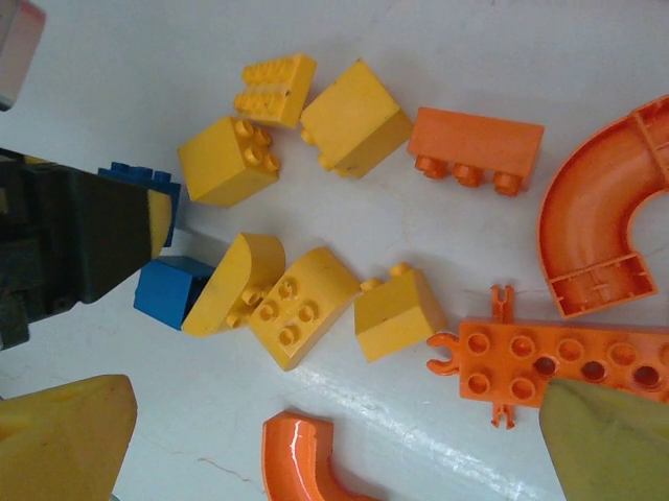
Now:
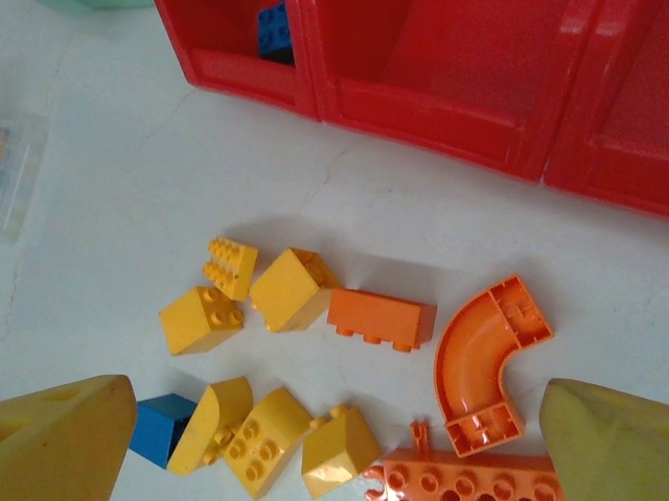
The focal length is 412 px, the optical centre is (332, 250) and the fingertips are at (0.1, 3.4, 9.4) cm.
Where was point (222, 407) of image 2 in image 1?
[254, 260]
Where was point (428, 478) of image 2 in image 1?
[520, 341]
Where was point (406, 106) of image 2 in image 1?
out of view
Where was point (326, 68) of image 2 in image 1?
out of view
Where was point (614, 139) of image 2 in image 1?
out of view
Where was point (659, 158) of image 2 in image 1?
out of view
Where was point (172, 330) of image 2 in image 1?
[194, 169]
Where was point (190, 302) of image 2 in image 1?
[219, 133]
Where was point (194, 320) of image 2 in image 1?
[224, 156]
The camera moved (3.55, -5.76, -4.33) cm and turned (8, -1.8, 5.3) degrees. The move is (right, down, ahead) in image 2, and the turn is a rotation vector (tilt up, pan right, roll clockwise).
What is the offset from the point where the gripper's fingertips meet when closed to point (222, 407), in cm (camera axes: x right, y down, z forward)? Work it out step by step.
Same point in image 1: (254, 260)
Lens distortion: small
With the camera's turn undone = (254, 260) rotated by (-8, 1.8, -5.3) degrees = (270, 325)
Disparity in y = 325 - 407 = -82 px
Pixels from centre = 325 - 250 = 75 px
Depth = (focal length * move down - pixels from centre * move ahead) / disparity = (412 * (-5.76) - 75 * (-4.33)) / (-82) = (-2373.12 - (-324.75)) / (-82) = -2048.37 / (-82) = 25.0 cm
Right of the camera = (x - centre x) * depth / focal length = (222 - 332) * 25.0 / 412 = -6.7 cm
Down from the camera = (y - centre y) * depth / focal length = (407 - 250) * 25.0 / 412 = 9.5 cm
Offset = (right, down, depth) - fingertips = (-6.7, 9.5, 25.0) - (0.1, 3.4, 9.4) = (-6.8, 6.1, 15.6) cm
Between the fingers? no
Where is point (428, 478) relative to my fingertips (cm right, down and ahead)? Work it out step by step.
Same point in image 1: (520, 341)
Lens distortion: small
With the camera's turn undone = (520, 341) rotated by (-8, 1.8, -5.3) degrees = (555, 386)
Disparity in x = 555 - 428 = 127 px
Pixels from centre = 555 - 332 = 223 px
Depth = (focal length * move right - pixels from centre * move ahead) / disparity = (412 * 3.55 - 223 * (-4.33)) / 127 = (1462.6 - (-965.59)) / 127 = 2428.19 / 127 = 19.1 cm
Right of the camera = (x - centre x) * depth / focal length = (428 - 332) * 19.1 / 412 = 4.5 cm
Down from the camera = (y - centre y) * depth / focal length = (478 - 250) * 19.1 / 412 = 10.6 cm
Offset = (right, down, depth) - fingertips = (4.5, 10.6, 19.1) - (0.1, 3.4, 9.4) = (4.4, 7.2, 9.7) cm
Between the fingers? no
